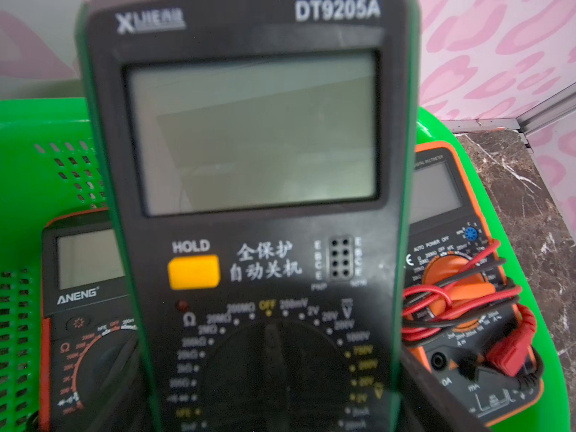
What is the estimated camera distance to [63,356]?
14.0cm

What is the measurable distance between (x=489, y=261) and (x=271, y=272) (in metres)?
0.160

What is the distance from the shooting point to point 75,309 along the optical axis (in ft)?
0.490

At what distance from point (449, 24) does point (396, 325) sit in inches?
11.23

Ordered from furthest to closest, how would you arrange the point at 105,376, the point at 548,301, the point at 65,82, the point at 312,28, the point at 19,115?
1. the point at 548,301
2. the point at 65,82
3. the point at 105,376
4. the point at 19,115
5. the point at 312,28

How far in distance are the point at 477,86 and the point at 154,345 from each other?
0.452 m

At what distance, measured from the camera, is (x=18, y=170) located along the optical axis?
0.441 ft

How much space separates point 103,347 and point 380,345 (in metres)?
0.168

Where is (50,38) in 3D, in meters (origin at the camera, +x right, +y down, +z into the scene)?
(-0.161, -0.113, 0.156)

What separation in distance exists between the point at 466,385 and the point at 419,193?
0.113 metres

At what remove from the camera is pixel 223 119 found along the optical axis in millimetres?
57

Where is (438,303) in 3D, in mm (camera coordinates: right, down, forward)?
(90, 49, 151)

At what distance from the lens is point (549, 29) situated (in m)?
0.279

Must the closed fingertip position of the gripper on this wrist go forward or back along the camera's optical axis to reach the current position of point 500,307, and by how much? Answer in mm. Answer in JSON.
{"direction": "forward", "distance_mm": 57}

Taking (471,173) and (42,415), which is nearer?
(42,415)

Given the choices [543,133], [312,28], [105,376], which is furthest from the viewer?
[543,133]

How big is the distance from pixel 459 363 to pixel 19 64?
1.152 feet

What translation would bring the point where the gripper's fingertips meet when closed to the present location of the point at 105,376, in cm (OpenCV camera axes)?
(-10.7, 4.2, 4.7)

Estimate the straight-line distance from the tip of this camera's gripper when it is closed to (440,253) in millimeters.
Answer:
124

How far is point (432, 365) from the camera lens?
15.3 centimetres

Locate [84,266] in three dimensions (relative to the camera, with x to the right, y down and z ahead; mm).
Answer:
(-140, 32, 159)

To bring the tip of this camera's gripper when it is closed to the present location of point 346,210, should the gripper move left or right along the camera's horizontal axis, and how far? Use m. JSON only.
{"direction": "right", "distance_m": 0.019}

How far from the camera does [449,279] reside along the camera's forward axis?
0.148 meters

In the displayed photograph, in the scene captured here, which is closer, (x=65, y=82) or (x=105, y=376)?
(x=105, y=376)

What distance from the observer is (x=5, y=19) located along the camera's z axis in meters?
0.140

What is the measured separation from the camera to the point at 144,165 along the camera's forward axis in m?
0.055

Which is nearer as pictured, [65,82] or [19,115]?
[19,115]
